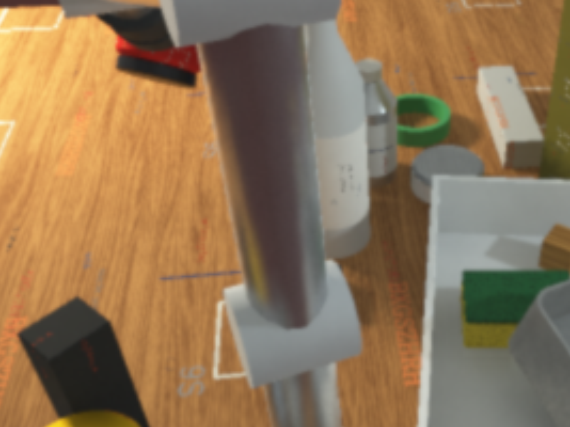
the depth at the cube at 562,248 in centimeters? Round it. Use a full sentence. The cube at 562,248 has a depth from the camera of 74 centimetres.
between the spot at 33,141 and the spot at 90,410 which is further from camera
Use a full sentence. Of the spot at 33,141 and the spot at 90,410, the camera is farther from the spot at 33,141.
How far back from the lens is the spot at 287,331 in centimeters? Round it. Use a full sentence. Seen from the camera, the spot at 287,331 lies at a depth of 46 centimetres.
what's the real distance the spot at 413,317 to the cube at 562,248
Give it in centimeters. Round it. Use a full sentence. The distance separating the spot at 413,317 and the cube at 562,248 is roughly 17 centimetres.
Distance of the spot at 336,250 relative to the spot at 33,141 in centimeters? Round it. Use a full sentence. The Euclidean distance from the spot at 33,141 to the spot at 336,250 measures 46 centimetres.
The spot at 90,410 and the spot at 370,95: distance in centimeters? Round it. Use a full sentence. The straight-line distance between the spot at 90,410 and the spot at 370,95 is 47 centimetres.
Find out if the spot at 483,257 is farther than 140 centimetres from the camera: no
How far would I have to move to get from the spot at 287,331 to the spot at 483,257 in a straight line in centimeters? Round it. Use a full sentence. The vector from the spot at 287,331 to the spot at 483,257 has a length of 40 centimetres.
